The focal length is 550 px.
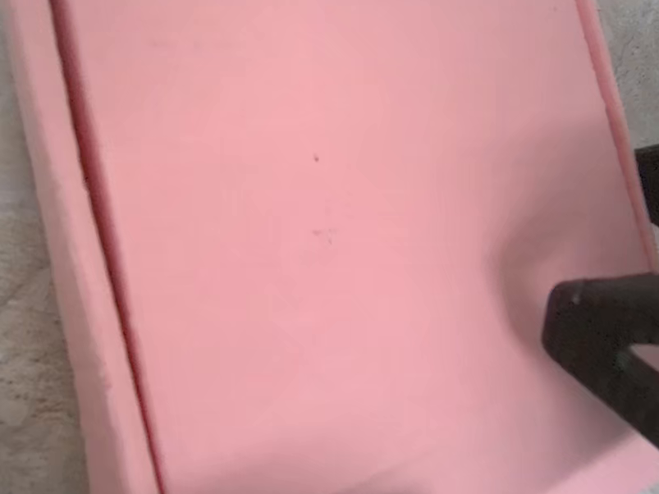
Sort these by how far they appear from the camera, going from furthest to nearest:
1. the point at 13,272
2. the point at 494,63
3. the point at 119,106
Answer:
the point at 494,63
the point at 13,272
the point at 119,106

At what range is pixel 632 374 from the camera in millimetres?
106

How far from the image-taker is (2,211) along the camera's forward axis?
112 mm

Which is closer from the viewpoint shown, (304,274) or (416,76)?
(304,274)

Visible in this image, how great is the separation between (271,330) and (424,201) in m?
0.05

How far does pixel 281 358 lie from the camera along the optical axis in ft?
0.31

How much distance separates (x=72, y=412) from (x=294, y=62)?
0.08 metres

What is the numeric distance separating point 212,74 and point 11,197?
53mm

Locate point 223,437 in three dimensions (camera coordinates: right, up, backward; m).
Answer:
(-0.017, -0.028, -0.085)

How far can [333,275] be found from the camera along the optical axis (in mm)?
103

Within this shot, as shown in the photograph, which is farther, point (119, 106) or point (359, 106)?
point (359, 106)

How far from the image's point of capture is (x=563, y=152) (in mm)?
149

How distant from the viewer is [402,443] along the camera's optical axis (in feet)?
0.34

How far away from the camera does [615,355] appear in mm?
107

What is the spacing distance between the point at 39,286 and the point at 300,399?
6.2cm

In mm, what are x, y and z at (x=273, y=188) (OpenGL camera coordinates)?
(-11, 10, -100)

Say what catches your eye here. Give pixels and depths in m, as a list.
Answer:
- box [305, 187]: 0.104 m

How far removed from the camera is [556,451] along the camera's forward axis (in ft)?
0.42
